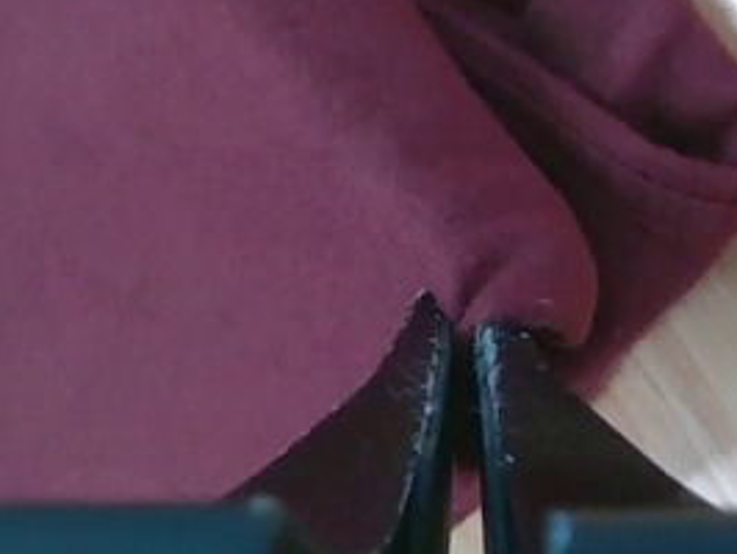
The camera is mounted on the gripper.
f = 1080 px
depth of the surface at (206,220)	21.3 cm
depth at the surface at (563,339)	14.6 cm
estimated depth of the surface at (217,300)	21.5 cm
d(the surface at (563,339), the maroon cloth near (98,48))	13.0 cm
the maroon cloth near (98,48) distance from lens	22.8 cm
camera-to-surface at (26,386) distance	26.0 cm
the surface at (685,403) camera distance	16.8 cm
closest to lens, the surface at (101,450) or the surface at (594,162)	The surface at (594,162)
